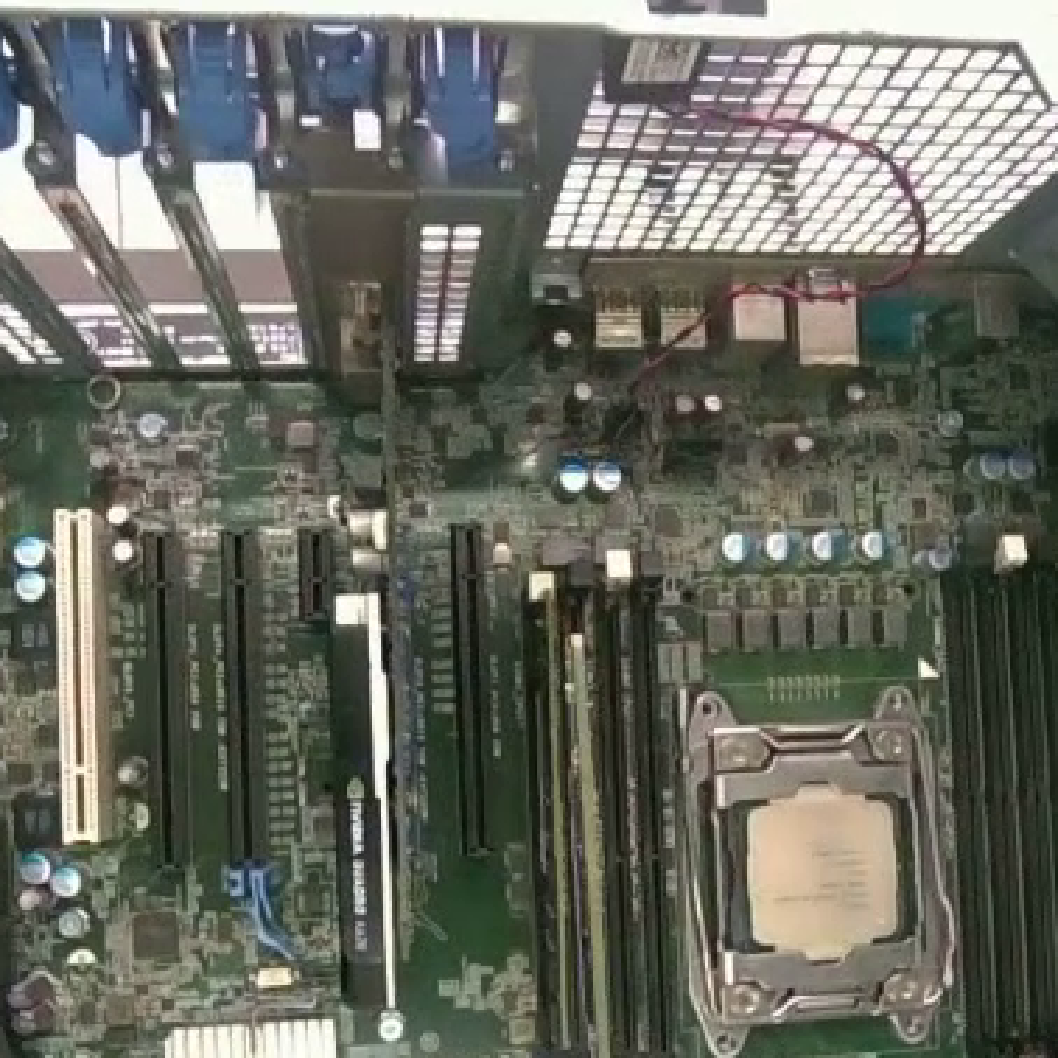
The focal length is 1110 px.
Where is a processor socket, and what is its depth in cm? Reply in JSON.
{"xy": [815, 871], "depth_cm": 31.0}
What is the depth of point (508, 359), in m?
0.313
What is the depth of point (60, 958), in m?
0.292
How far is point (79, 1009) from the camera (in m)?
0.292
